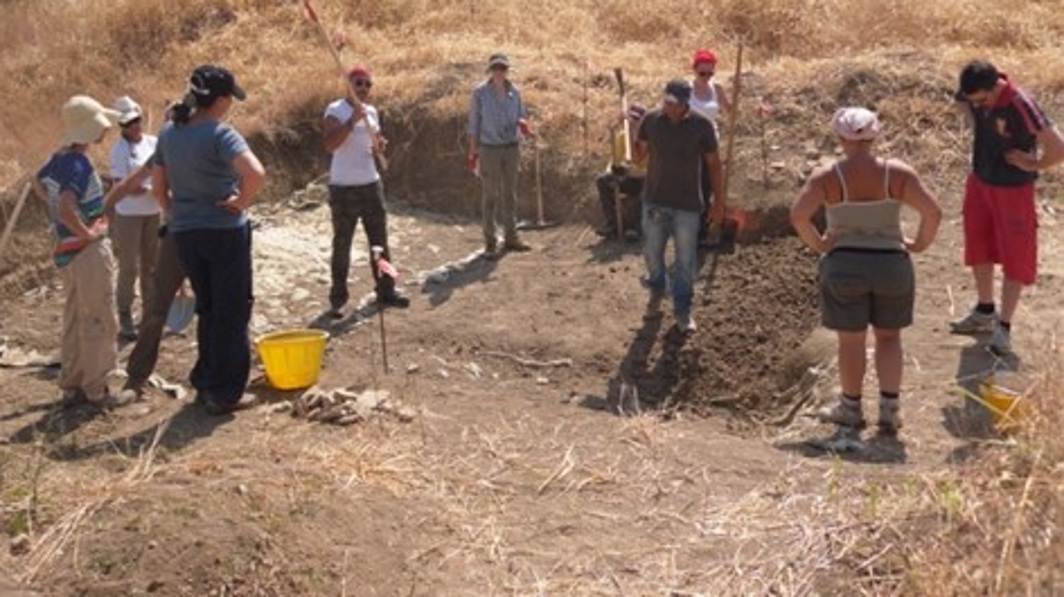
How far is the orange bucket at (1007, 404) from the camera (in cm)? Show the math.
Opposite edges: (990, 379), (1020, 427)
Real span ≈ 23.3 cm
Span in pixels = √((1020 - 990)² + (427 - 379)²) = 57 px
Focal length ≈ 1180 px
Depth = focal length · real span / span in pixels = 1180 · 23.3 / 57 = 482.4 cm
